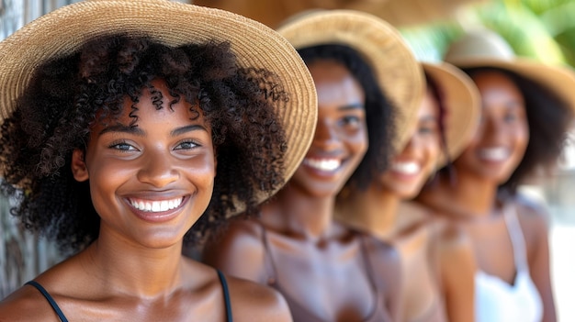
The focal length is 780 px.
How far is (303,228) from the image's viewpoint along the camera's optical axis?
295 centimetres

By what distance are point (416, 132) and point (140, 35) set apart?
1.90 meters

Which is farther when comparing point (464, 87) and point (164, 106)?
point (464, 87)

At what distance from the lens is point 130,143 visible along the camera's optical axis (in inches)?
74.0

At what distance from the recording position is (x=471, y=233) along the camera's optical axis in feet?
13.2

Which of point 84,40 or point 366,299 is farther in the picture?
point 366,299

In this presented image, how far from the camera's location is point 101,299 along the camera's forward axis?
77.9 inches

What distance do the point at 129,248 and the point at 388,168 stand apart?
1.61 metres

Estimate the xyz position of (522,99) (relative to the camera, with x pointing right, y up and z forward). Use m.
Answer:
(1.21, 0.32, 4.00)

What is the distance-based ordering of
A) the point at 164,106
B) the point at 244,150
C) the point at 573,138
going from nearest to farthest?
1. the point at 164,106
2. the point at 244,150
3. the point at 573,138

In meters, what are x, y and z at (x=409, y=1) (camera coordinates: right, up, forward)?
(0.82, 1.08, 5.22)

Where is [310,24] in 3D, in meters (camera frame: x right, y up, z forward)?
(0.09, 0.50, 2.86)

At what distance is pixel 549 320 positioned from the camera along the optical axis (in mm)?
4070

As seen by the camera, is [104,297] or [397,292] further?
[397,292]

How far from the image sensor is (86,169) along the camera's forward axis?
1993 mm

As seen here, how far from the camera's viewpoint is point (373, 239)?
122 inches

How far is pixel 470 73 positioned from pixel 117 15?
8.38 feet

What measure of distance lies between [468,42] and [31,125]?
9.26 ft

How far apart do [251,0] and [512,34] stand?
283 inches

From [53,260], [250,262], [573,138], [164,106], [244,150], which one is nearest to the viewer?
[164,106]

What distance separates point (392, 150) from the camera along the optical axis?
133 inches

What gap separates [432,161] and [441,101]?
0.31 metres

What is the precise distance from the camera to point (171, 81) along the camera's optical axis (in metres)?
1.92
